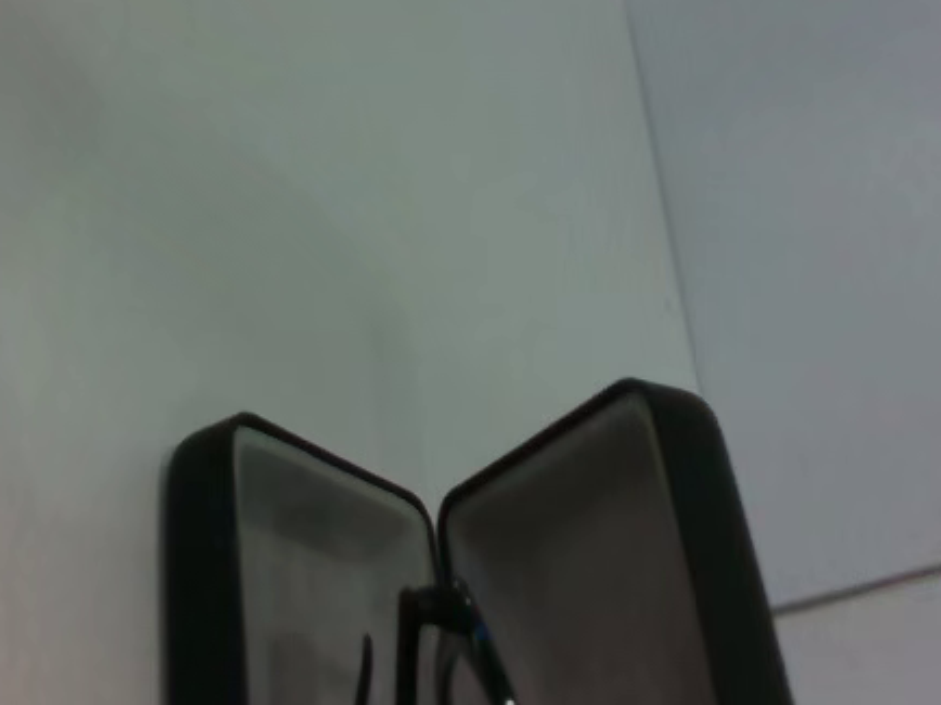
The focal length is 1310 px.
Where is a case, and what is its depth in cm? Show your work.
Location: (571, 627)
Edge pixels: (165, 580), (759, 580)
Span in pixels = 759 - 165 = 594 px
True span ≈ 9.5 cm
Distance = focal length × true span / span in pixels = 1310 × 9.5 / 594 = 21.0 cm
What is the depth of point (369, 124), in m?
0.346
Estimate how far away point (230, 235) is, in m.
0.271
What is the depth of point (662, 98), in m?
0.540
